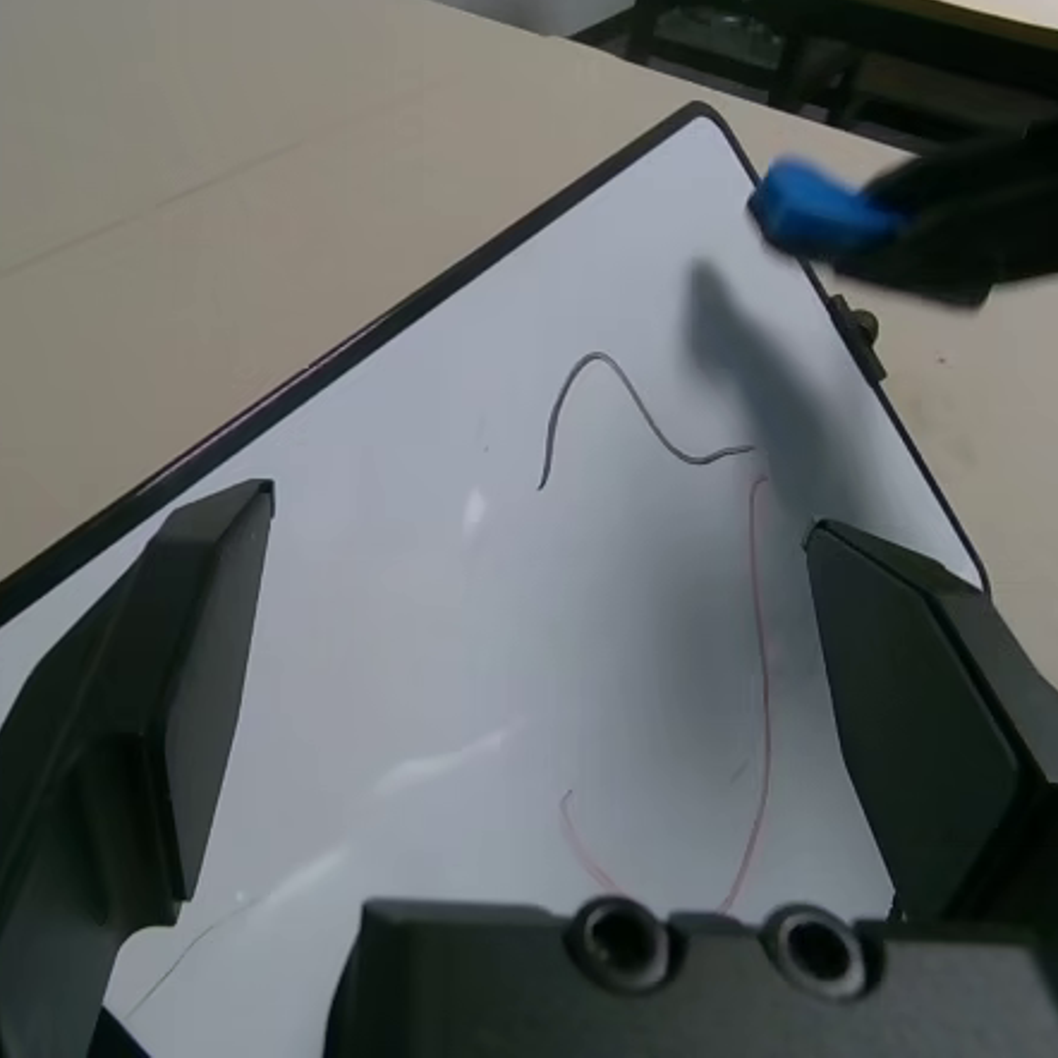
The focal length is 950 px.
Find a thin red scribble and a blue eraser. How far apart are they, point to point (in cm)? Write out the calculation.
Thin red scribble: at (570, 831), depth ~ 17.8 cm
Blue eraser: at (810, 219), depth ~ 25.4 cm
Offset in the image plane ~ 15.6 cm
Depth offset = 25.4 - 17.8 = 7.6 cm
Total distance = sqrt(offset in the image plane**2 + depth offset**2) = sqrt(15.6**2 + 7.6**2) = 17.4 cm
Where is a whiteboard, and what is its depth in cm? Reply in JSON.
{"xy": [506, 680], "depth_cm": 17.3}
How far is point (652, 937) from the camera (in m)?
0.059
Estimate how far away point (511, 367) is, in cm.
18.6
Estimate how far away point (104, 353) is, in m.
0.324
